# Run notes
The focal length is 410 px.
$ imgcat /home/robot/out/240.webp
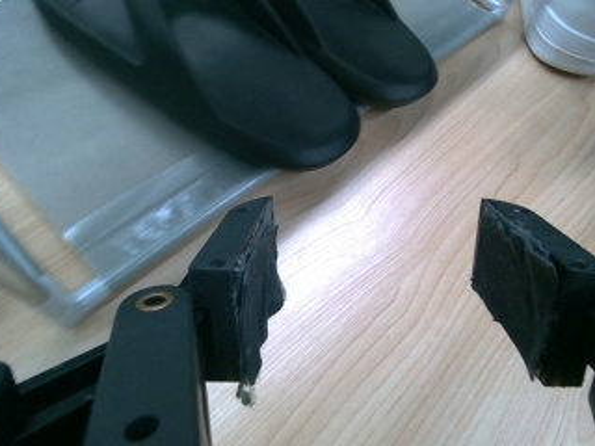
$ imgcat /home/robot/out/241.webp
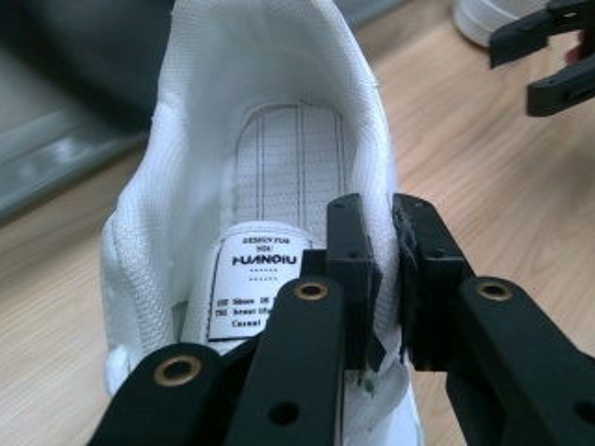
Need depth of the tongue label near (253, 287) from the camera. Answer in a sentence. The camera is separated from the tongue label near (253, 287) by 10.4 centimeters.
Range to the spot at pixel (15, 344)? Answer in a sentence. In this image, the depth of the spot at pixel (15, 344) is roughly 20.3 centimeters.
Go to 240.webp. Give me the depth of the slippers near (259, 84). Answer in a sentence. The photo places the slippers near (259, 84) at a depth of 26.0 centimeters.
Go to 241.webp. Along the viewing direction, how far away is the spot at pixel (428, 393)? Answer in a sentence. Measured from the camera, the spot at pixel (428, 393) is 22.6 centimeters away.
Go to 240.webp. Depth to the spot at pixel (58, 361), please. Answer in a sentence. The depth of the spot at pixel (58, 361) is 20.1 centimeters.
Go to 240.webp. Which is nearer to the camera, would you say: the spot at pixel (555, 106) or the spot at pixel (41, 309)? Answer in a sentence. Between the spot at pixel (555, 106) and the spot at pixel (41, 309), the one more in the foreground is the spot at pixel (41, 309).
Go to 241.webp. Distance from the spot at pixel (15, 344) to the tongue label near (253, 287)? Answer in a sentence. Going straight from the tongue label near (253, 287) to the spot at pixel (15, 344) covers 16.2 centimeters.
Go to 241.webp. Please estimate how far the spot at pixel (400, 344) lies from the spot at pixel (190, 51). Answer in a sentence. The straight-line distance between the spot at pixel (400, 344) and the spot at pixel (190, 51) is 11.0 centimeters.
